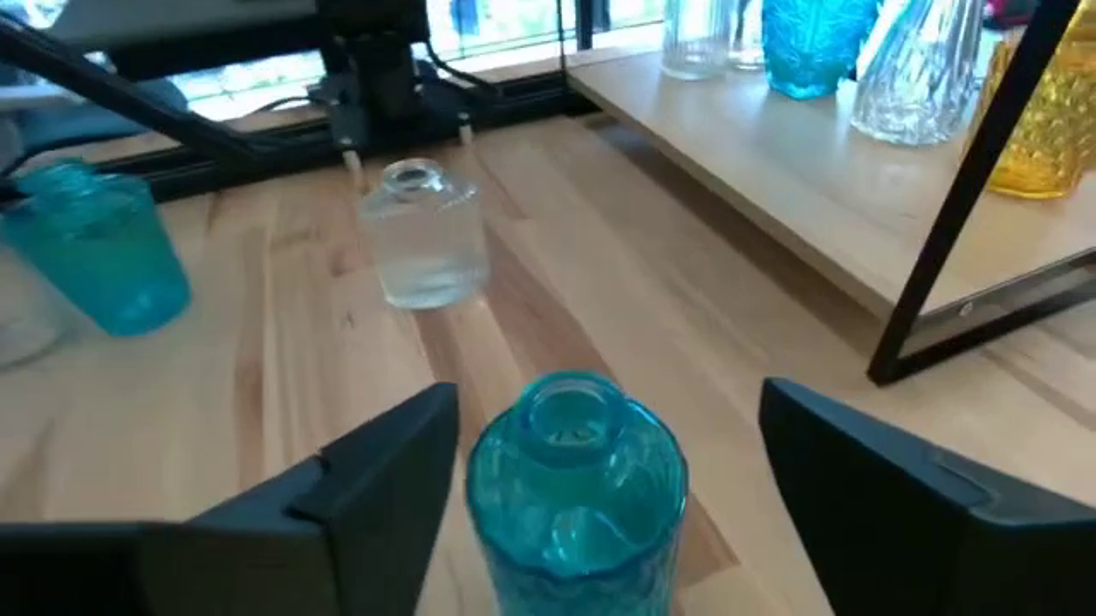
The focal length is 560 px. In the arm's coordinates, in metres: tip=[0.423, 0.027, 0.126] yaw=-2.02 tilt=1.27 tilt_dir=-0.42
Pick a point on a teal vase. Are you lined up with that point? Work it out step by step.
Teal vase: at (574, 488)
Spot straight below the gripper: (617, 522)
Gap right in the picture ≈ -0.011 m
Gap up in the picture ≈ 0.006 m
Picture right, in the arm's axes = (cos(yaw), sin(yaw)) = (cos(-2.02), sin(-2.02)) = (-0.434, -0.901)
Picture up, in the arm's axes = (-sin(yaw), cos(yaw)) = (0.901, -0.434)
Move = gap right × picture right + gap up × picture up = -0.011 × (-0.434, -0.901) + 0.006 × (0.901, -0.434) = (0.010, 0.007) m
Target = tip + move = (0.423, 0.027) + (0.010, 0.007) = (0.433, 0.034) m
Length of the move = √(0.010² + 0.007²) = 0.012 m
Lined up (within 0.02 m)? 0.012 < 0.02, so yes
